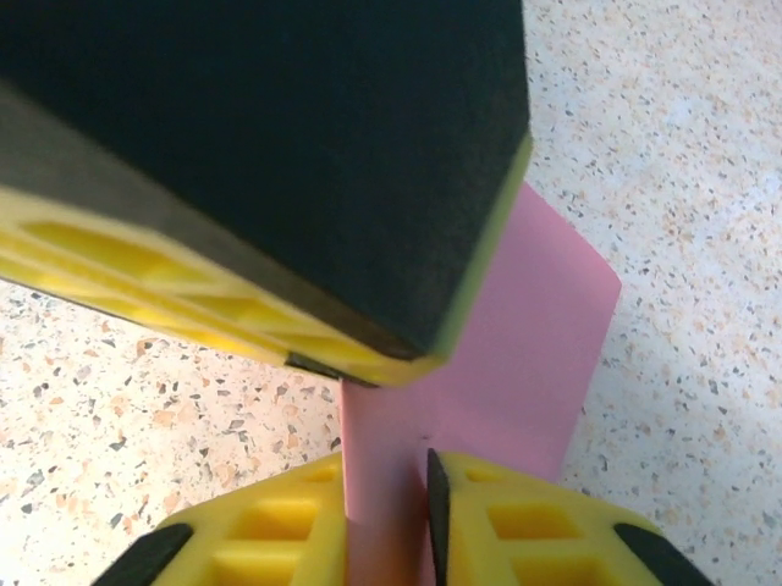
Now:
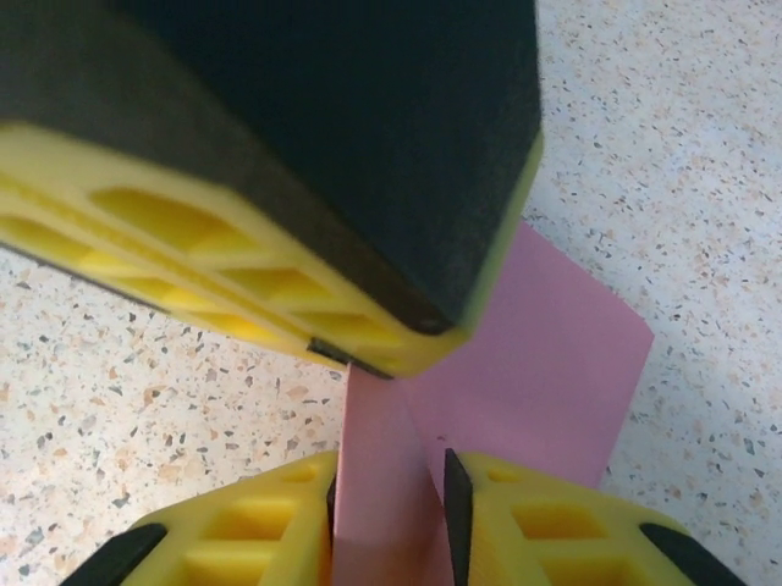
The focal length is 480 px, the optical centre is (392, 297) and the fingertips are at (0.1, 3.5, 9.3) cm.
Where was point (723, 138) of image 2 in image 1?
[689, 107]
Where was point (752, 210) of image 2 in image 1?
[715, 173]
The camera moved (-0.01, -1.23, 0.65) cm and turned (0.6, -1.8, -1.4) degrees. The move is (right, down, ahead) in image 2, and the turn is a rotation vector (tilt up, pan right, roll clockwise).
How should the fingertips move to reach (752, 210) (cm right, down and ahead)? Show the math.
Match in image 1: (715, 173)
Lens distortion: small
Corrected for the turn = (715, 173) rotated by (-0.6, 1.8, 1.4) degrees = (739, 184)
Shift in y = 184 - 210 = -26 px
Pixels from centre = 184 - 297 = -113 px
Depth = (focal length * move down - pixels from centre * move ahead) / shift = (480 * (-1.23) - (-113) * 0.65) / (-26) = (-590.4 - (-73.45)) / (-26) = -516.95 / (-26) = 19.9 cm
Right of the camera: about 15.1 cm
Down from the camera: about -3.7 cm
Offset = (right, down, depth) - fingertips = (15.1, -3.7, 19.9) - (0.1, 3.5, 9.3) = (15.0, -7.2, 10.6) cm
Would closing now pinch that exact spot? no
